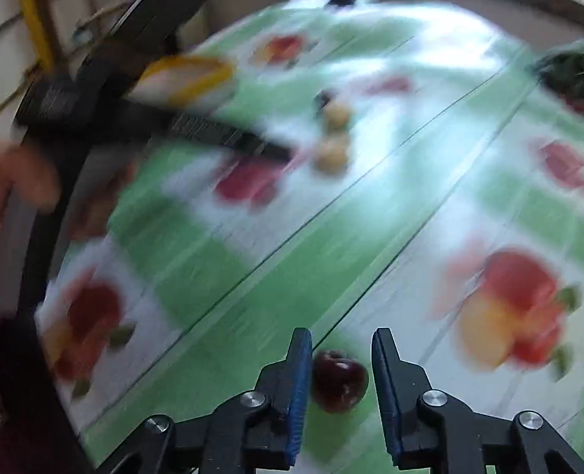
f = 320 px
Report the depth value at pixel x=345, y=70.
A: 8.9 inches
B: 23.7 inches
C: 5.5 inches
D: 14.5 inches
D
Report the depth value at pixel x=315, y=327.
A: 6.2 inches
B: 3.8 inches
A
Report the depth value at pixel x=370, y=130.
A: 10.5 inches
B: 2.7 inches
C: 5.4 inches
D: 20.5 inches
A
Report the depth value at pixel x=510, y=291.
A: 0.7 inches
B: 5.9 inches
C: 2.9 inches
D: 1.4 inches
B
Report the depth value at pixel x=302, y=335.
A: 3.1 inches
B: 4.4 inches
B
